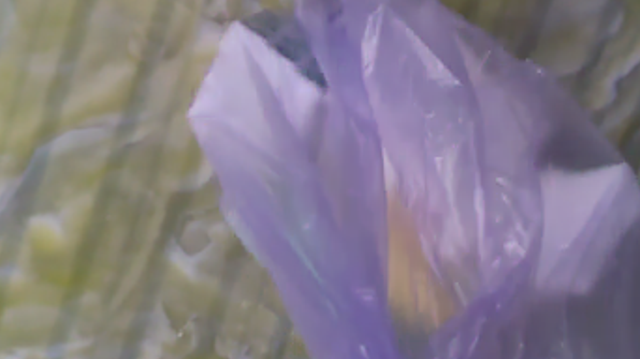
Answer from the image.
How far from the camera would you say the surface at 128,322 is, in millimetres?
511mm

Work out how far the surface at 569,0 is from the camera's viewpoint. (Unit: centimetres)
48.4cm

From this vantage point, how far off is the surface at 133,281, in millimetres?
508mm

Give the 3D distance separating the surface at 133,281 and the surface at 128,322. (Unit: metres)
0.025m

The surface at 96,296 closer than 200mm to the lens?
no

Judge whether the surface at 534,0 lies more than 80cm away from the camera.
no

